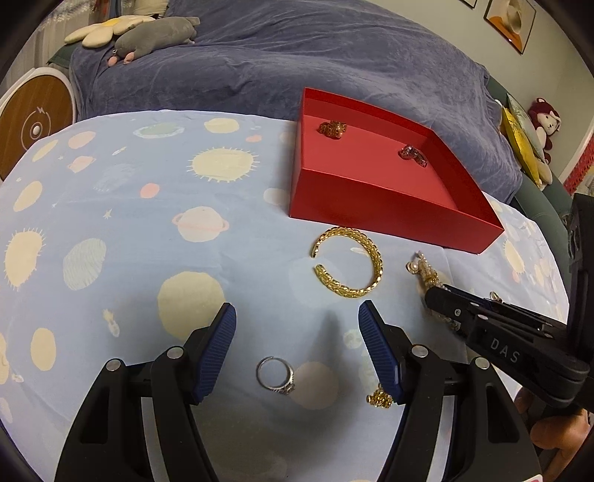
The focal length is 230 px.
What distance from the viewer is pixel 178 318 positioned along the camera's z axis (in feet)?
0.397

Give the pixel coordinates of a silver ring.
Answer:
(276,375)

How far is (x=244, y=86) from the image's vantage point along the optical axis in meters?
0.595

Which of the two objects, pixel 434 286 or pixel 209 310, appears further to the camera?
pixel 434 286

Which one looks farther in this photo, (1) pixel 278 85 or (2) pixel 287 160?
(1) pixel 278 85

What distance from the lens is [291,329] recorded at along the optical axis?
0.135 m

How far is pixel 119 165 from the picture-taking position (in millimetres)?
181

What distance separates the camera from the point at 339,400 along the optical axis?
11.4 cm

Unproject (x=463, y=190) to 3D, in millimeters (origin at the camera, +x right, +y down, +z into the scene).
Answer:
(233, -84, 256)

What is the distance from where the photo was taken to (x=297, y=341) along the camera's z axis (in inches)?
5.17

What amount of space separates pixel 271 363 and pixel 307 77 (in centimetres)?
78.0

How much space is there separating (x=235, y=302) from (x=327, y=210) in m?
0.099

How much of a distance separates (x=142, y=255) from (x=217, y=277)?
60mm

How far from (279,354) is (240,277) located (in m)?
0.056

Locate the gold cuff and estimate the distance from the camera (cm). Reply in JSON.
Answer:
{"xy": [349, 261], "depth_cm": 17.5}

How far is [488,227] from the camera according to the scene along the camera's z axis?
182 millimetres

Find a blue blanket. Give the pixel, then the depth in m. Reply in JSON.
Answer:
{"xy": [297, 55], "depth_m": 0.711}

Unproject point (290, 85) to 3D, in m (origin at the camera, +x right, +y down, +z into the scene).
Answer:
(-0.024, -0.523, 0.597)

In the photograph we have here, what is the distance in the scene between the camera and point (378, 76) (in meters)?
0.764

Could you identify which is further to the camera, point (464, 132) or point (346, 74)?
point (464, 132)
